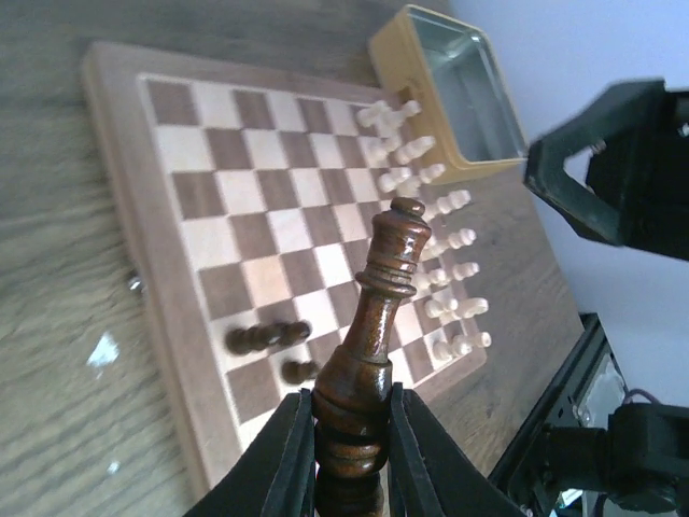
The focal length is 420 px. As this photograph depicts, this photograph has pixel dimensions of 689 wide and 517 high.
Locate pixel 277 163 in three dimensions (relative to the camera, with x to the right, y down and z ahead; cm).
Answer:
(-5.2, -7.2, 30.7)

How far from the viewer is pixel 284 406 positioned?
8.2 cm

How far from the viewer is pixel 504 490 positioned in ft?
1.322

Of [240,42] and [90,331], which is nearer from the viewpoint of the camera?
[90,331]

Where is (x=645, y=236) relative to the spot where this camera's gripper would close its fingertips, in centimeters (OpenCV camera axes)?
(12.5, -4.6, 8.2)

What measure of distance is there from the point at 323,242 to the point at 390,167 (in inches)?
4.85

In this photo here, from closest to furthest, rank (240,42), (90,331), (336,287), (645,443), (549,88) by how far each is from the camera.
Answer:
(90,331) < (336,287) < (240,42) < (645,443) < (549,88)

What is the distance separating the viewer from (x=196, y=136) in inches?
10.60

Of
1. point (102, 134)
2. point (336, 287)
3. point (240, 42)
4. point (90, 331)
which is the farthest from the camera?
point (240, 42)

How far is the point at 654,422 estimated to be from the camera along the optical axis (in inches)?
15.09

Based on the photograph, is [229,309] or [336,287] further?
[336,287]

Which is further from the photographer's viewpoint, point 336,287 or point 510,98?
point 510,98

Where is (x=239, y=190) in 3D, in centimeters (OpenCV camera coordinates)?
(-7.3, -4.8, 28.0)

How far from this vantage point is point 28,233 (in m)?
0.218

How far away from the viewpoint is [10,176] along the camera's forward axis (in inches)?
8.64

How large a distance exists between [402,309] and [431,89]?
22.9 centimetres

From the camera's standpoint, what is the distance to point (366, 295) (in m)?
0.086

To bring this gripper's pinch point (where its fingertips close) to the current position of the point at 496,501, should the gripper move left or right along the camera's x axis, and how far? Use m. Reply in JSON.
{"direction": "right", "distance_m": 0.018}

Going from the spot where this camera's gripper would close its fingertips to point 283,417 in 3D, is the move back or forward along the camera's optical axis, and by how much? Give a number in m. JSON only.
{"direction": "back", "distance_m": 0.018}

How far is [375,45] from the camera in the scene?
1.511 feet

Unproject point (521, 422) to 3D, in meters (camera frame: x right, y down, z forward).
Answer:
(0.195, 0.181, 0.472)

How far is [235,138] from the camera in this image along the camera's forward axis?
288 mm

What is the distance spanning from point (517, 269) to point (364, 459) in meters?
0.525

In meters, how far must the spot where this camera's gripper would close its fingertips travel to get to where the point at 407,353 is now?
0.255

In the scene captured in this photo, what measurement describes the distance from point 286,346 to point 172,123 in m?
0.157

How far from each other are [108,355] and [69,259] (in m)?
0.057

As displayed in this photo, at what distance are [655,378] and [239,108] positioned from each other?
2.448 feet
